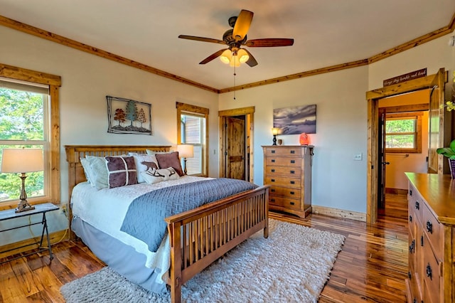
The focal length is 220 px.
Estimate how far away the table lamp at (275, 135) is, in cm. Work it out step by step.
Edge pixels: (275, 127), (275, 145)
Actual size ~ 36.0 cm
Apparent size = 145 - 127 = 18 px
Depth = focal length * actual size / apparent size = 220 * 36.0 / 18 = 440.0 cm
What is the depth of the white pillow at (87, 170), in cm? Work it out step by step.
Edge pixels: (83, 157), (93, 186)
Actual size ~ 39.4 cm
Apparent size = sqrt((93 - 83)**2 + (186 - 157)**2) = 31 px
Depth = focal length * actual size / apparent size = 220 * 39.4 / 31 = 279.6 cm
